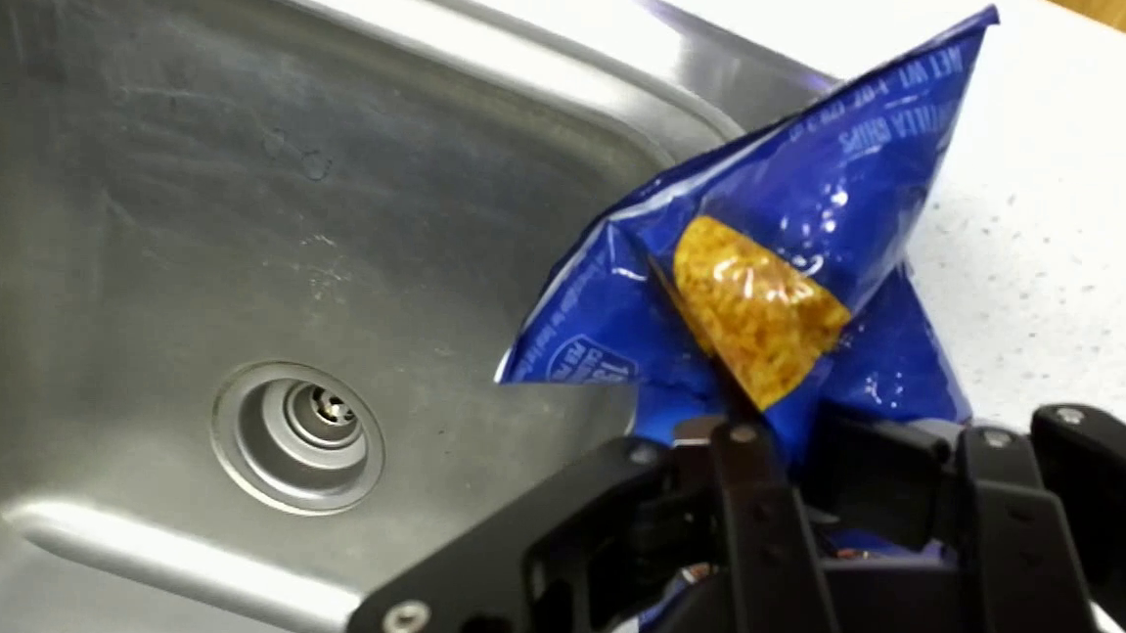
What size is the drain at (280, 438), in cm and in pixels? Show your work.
Physical span ≈ 11.6 cm
Edge pixels: (213, 438), (381, 438)
Apparent span = 381 − 213 = 168 px
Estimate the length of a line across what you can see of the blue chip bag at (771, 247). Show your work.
Physical span ≈ 5.8 cm
Edge pixels: (721, 147), (852, 405)
Apparent span = √((852 − 721)² + (405 − 147)²) = 289 px
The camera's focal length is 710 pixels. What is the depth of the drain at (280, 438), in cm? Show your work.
Distance from the camera = focal length × physical span / apparent span = 710 × 11.6 / 168 = 49.0 cm
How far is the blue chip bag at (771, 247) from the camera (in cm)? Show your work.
Distance from the camera = focal length × physical span / apparent span = 710 × 5.8 / 289 = 14.2 cm
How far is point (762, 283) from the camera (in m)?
0.132
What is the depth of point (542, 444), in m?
0.439
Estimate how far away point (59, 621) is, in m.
0.454
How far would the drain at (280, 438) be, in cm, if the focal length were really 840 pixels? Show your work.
Distance from the camera = focal length × physical span / apparent span = 840 × 11.6 / 168 = 58.0 cm
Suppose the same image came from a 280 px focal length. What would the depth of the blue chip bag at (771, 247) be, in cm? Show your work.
Distance from the camera = focal length × physical span / apparent span = 280 × 5.8 / 289 = 5.6 cm
